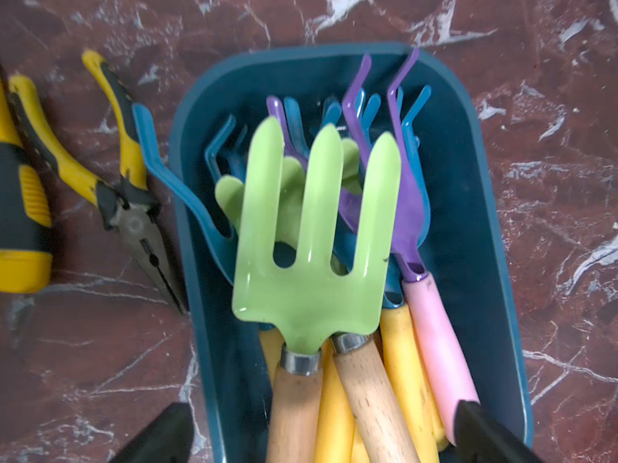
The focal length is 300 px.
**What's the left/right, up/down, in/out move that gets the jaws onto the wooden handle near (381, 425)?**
Right: 2.9 centimetres, down: 5.1 centimetres, forward: 3.1 centimetres

